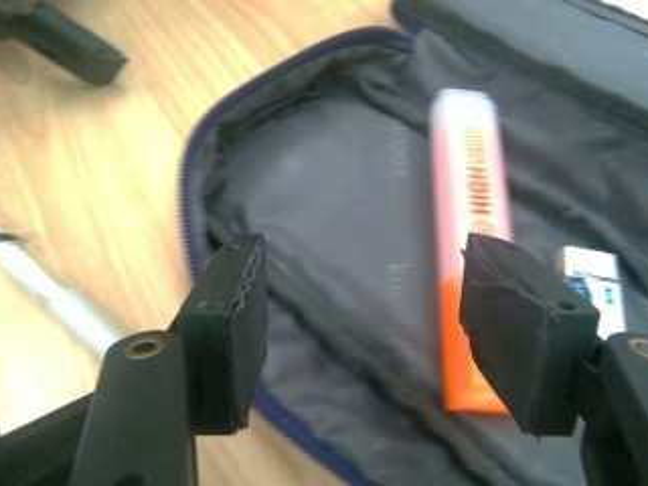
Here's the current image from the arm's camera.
Find the depth of the orange highlighter seen at (450, 215). A rough figure will do. 15 cm
What's the z-distance of the spot at (138, 43) from the camera? A rough figure will do. 23 cm
Does the camera see the spot at (460, 399) at a greater distance than the spot at (586, 175)? no
How far back from the lens is the spot at (148, 381)? A rough figure will do. 6 cm
At what distance from the camera does the spot at (559, 67) appear? A rough figure will do. 17 cm
Estimate the distance from the camera to the spot at (403, 179). A rough figure will do. 18 cm
How distant is the spot at (148, 381) from the spot at (586, 175)? A rough figure will do. 17 cm
